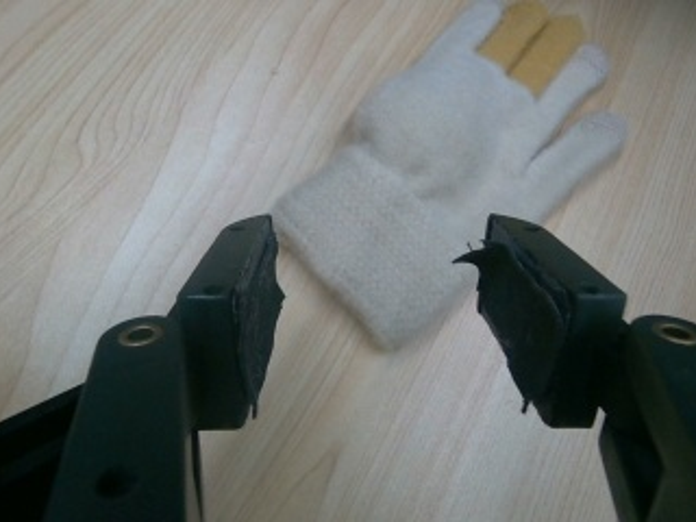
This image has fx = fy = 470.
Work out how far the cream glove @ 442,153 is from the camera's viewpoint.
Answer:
It's roughly 196 mm from the lens.
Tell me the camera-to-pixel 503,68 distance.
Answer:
The depth is 228 mm.
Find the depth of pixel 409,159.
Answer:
It's roughly 190 mm from the lens.
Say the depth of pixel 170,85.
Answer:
The camera is 218 mm from pixel 170,85.
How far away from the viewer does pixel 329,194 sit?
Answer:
Maybe 185 mm.
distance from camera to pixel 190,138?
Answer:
That's 209 mm.
